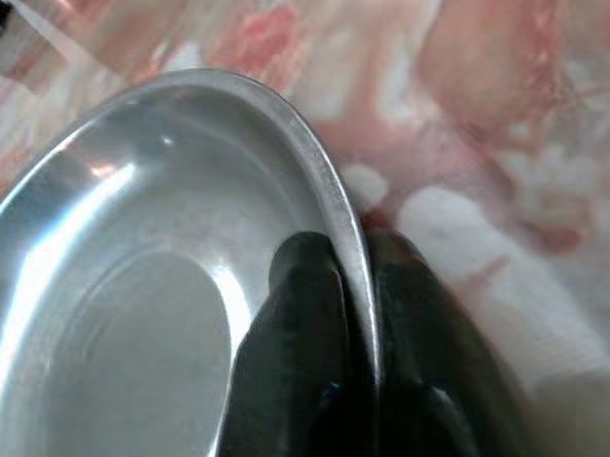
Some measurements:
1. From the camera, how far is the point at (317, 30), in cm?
The point at (317, 30) sits about 17.6 centimetres away.
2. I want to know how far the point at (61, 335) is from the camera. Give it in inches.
I'd say 6.7 inches.
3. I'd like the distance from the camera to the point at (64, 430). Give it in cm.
14.8 centimetres or so.
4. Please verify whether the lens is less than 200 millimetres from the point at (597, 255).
Yep.
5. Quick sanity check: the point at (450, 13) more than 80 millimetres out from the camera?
Yep.
